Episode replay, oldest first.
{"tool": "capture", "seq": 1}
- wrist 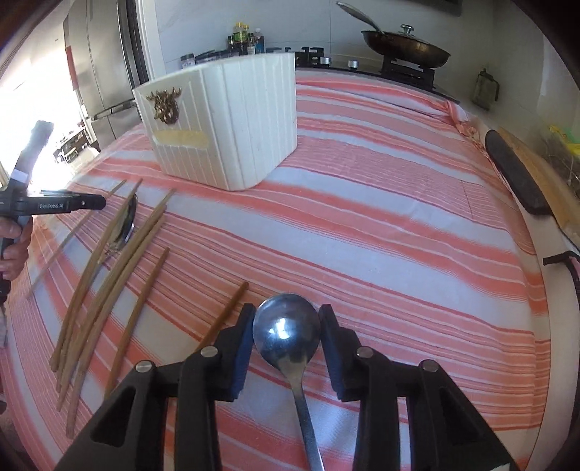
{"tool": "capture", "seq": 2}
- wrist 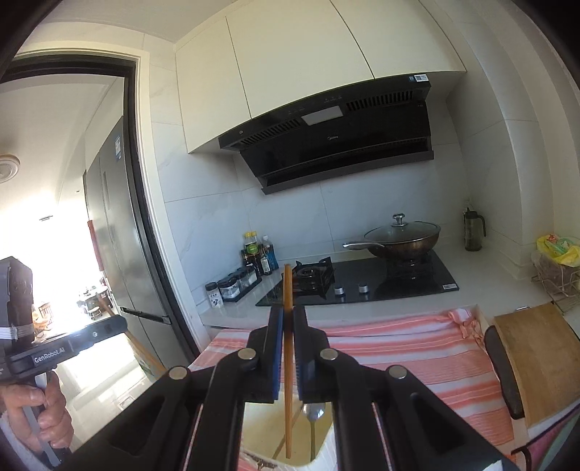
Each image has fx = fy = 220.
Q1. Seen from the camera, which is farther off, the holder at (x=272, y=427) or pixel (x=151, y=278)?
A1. pixel (x=151, y=278)

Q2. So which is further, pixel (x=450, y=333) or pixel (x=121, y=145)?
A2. pixel (x=121, y=145)

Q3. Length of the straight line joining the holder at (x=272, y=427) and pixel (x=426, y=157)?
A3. approx. 1081 mm

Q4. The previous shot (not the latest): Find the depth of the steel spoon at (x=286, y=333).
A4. approx. 96 mm

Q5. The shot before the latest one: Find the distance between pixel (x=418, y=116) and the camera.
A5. approx. 360 mm

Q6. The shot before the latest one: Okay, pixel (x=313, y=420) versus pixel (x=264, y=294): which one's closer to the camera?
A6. pixel (x=313, y=420)

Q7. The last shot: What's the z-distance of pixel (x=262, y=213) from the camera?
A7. approx. 1279 mm

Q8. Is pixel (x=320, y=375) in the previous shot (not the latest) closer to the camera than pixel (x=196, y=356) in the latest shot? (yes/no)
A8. yes

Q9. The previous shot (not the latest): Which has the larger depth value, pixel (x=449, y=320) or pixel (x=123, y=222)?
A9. pixel (x=123, y=222)

